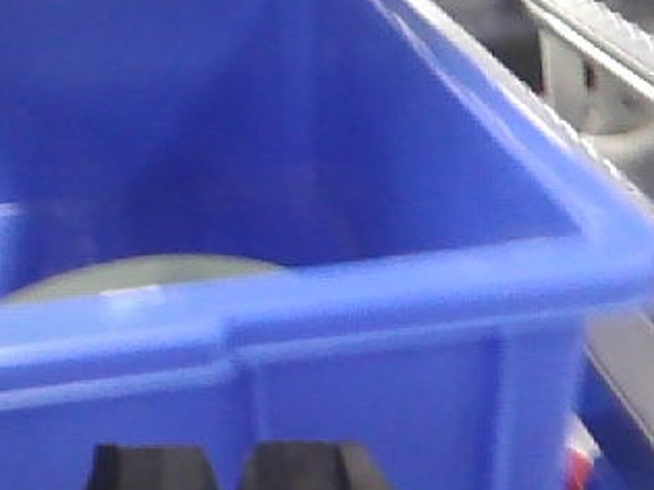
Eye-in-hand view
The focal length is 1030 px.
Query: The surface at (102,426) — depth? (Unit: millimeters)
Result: Maybe 255 mm.
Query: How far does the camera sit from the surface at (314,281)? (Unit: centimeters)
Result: Around 25.9 cm.
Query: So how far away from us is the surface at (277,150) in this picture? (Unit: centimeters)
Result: It's 70.1 cm away.
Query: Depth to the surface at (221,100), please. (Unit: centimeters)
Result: About 68.1 cm from the camera.
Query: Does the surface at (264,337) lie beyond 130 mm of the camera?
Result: yep
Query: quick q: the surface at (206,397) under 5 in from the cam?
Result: nope
